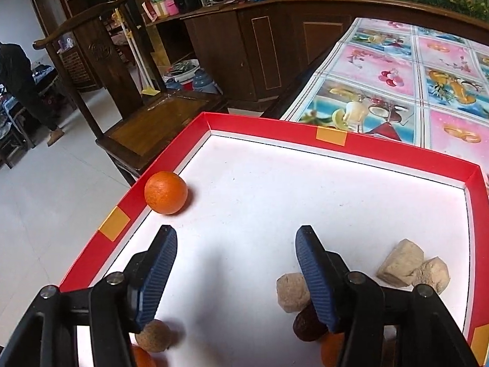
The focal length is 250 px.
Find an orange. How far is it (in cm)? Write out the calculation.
Pixel: (166, 193)
Opposite edges: (145, 184), (186, 202)
Span in the image = sqrt((186 - 145)^2 + (202 - 184)^2) = 45 px
Real span: about 3.5 cm
Depth = focal length * real span / span in the image = 250 * 3.5 / 45 = 19.4 cm
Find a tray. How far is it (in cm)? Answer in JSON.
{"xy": [335, 151], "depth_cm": 19.4}
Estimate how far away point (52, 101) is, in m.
2.774
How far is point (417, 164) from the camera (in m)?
0.158
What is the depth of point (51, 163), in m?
1.968
